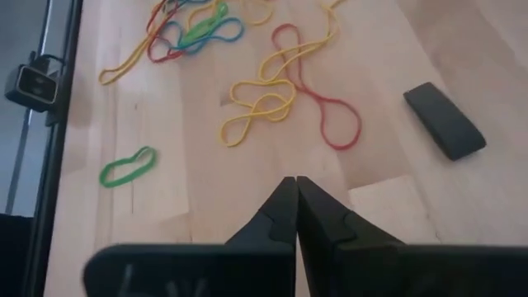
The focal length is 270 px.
Q1. how long is the small black block near x=443, y=120
In metres, please.
A1. about 0.060 metres

Q2. From this vantage point, how far off is the small black block near x=443, y=120 (metres)?
A2. about 0.182 metres

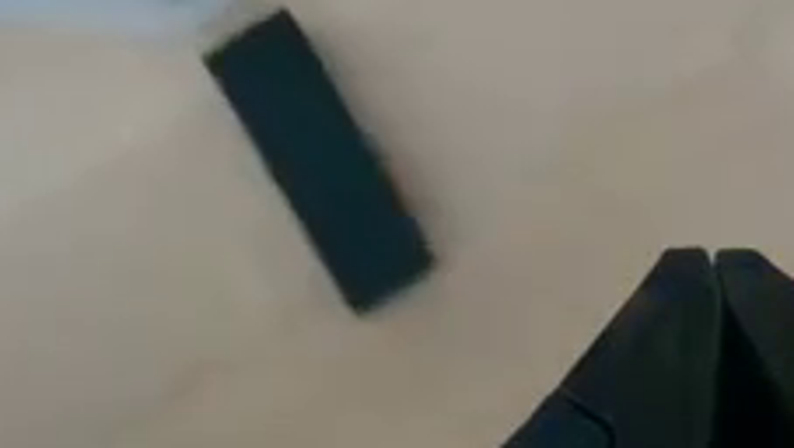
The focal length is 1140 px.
Q3. From this vantage point, how far off is the small black block near x=320, y=162 (metres)?
A3. about 0.216 metres

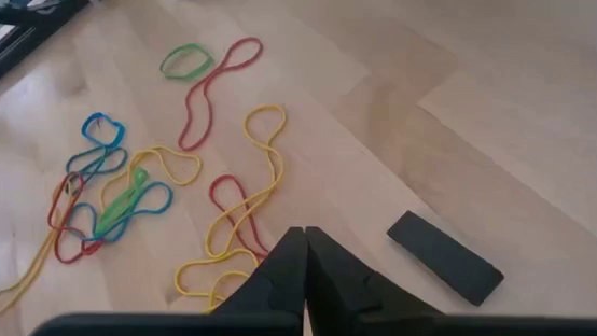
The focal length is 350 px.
Q4. From this vantage point, how far off is the small flat black block near x=445, y=256 (metres)?
A4. about 0.188 metres

